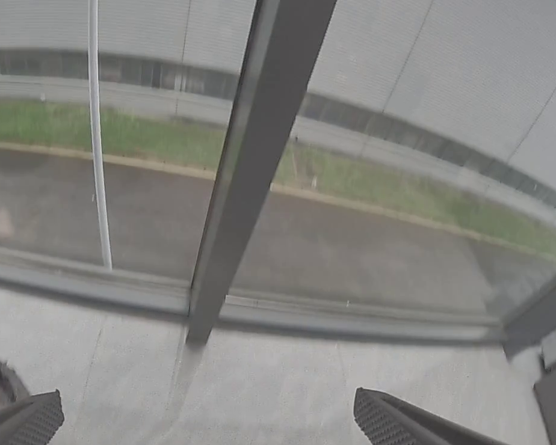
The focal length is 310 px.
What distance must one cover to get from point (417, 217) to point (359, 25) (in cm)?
50.4

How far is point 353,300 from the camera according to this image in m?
1.07

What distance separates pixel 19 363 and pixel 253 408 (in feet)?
2.25

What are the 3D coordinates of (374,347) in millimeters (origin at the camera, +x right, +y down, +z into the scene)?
(366, 445, 1100)

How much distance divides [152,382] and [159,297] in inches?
9.93

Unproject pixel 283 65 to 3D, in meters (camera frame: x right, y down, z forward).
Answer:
(0.014, -0.198, 0.381)

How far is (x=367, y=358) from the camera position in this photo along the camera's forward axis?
1058mm

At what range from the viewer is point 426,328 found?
46.98 inches

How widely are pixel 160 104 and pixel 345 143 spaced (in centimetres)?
37.3

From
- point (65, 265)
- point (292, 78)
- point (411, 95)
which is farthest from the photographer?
point (65, 265)

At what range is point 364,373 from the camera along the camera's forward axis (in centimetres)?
101.2

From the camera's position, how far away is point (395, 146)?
0.66 metres

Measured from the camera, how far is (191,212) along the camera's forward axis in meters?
0.73

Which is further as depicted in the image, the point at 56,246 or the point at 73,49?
the point at 56,246

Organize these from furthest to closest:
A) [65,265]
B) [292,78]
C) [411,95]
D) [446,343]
[446,343] → [65,265] → [411,95] → [292,78]

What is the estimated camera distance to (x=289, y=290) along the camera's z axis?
99.3cm

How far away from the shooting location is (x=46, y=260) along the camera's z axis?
0.80 meters

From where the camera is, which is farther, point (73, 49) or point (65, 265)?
point (65, 265)

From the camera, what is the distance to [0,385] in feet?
1.51

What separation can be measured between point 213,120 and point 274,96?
7.93 inches

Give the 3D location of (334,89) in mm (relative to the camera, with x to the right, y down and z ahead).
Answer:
(109, -240, 559)

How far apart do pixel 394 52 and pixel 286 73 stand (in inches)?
10.20

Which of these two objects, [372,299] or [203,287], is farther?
[372,299]
